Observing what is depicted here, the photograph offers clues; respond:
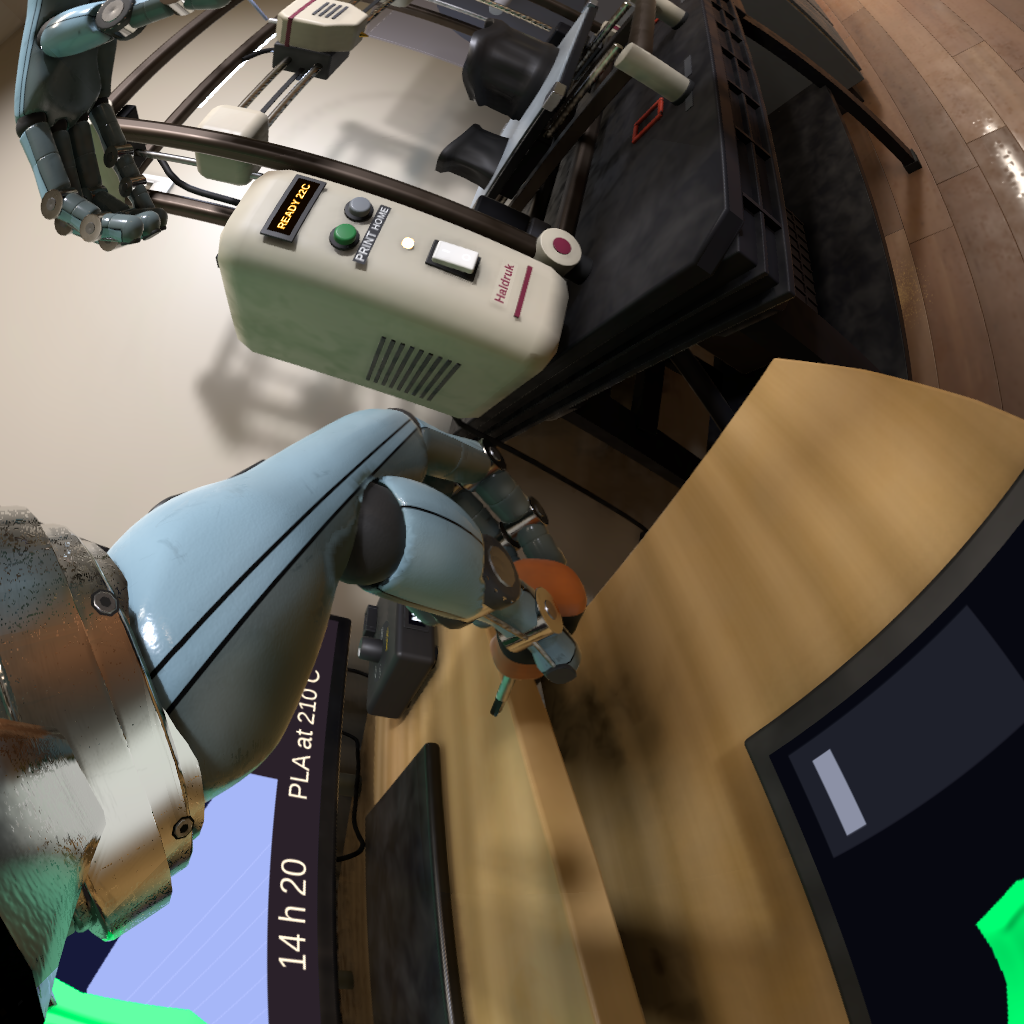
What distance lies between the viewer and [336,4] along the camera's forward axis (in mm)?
297

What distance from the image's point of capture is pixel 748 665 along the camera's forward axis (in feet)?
0.805

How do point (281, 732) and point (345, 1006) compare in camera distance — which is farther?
point (345, 1006)

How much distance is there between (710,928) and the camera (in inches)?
7.42

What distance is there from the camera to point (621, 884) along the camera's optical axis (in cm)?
26.3

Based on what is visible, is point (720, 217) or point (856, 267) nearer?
point (720, 217)

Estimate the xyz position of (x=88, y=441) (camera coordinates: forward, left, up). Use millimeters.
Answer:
(536, 641, 107)

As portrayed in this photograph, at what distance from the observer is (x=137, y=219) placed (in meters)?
0.164

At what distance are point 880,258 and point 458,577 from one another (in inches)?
32.73

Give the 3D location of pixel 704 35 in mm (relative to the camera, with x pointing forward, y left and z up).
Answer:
(293, -193, 478)

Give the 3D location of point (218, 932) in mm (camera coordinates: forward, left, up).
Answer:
(240, 241, -345)

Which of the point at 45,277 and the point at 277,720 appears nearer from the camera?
the point at 277,720

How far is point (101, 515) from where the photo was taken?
1.775 feet

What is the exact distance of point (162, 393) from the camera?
591 mm

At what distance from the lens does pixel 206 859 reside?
285 millimetres

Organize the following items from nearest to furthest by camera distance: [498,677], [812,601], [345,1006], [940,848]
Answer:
[940,848], [812,601], [498,677], [345,1006]

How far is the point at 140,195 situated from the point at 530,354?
0.984 feet

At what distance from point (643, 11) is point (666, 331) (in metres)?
0.384

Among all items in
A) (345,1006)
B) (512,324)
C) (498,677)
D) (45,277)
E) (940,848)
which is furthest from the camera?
(45,277)

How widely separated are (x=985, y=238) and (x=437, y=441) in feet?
4.199

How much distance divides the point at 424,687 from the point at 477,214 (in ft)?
1.397

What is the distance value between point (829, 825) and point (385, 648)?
38.4 centimetres

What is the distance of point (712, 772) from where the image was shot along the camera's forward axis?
24.0 cm
